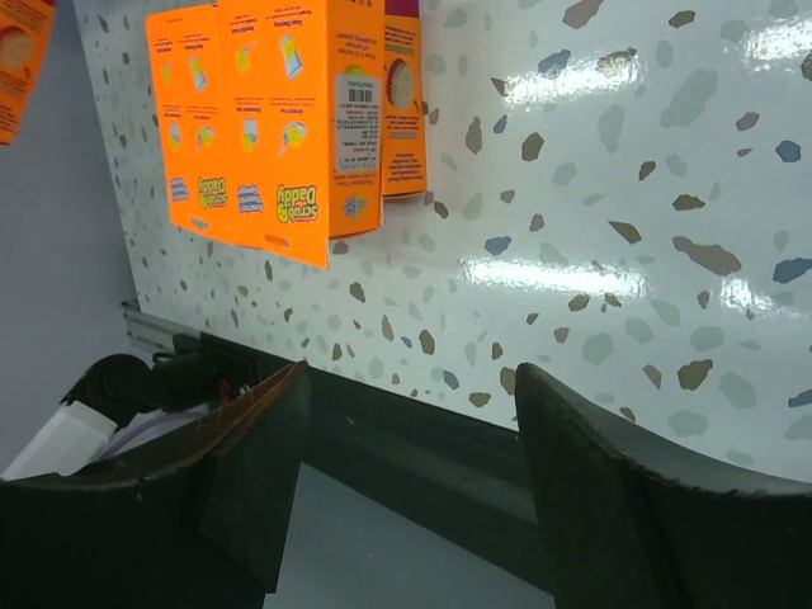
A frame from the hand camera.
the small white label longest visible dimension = 48 mm
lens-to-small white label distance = 264 mm
